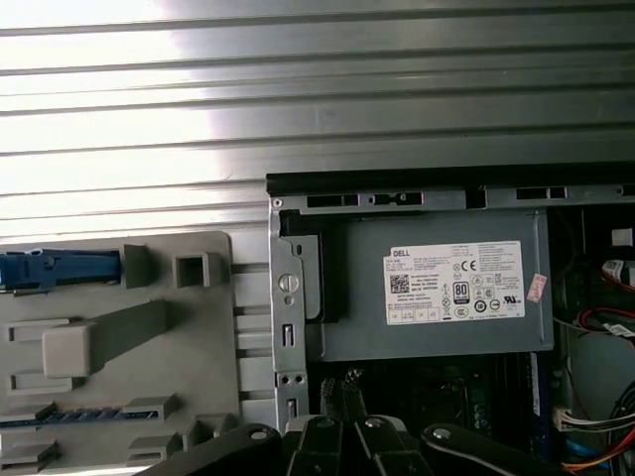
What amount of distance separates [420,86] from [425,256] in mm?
228

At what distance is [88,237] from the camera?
366 mm

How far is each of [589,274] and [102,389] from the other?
44.6 centimetres

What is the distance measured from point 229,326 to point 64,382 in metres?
0.152

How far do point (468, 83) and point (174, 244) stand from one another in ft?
1.048

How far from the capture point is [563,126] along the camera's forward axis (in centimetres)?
37.7

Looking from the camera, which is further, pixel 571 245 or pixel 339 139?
pixel 339 139

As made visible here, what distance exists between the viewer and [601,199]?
0.208 metres

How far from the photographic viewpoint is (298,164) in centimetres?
37.2

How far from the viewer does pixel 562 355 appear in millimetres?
361

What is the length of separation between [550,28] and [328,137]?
0.244 meters

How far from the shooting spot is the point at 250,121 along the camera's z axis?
0.372 metres

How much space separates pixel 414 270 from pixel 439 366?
0.178 meters

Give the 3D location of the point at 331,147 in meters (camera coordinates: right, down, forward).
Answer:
(0.014, -0.090, 0.373)

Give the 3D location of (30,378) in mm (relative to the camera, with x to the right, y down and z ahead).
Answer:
(-257, 122, 347)

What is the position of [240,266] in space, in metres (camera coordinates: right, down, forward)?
(-0.072, 0.022, 0.368)

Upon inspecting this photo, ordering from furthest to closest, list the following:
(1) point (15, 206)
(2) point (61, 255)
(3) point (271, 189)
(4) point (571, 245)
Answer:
(1) point (15, 206)
(4) point (571, 245)
(2) point (61, 255)
(3) point (271, 189)

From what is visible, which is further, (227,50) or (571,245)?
(227,50)

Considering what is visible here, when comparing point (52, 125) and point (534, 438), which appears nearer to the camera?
point (534, 438)

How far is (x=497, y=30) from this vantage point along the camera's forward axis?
1.242ft

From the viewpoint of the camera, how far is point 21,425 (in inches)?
12.94

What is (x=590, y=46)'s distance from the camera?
14.99 inches

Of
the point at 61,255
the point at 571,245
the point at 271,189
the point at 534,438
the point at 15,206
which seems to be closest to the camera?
the point at 271,189
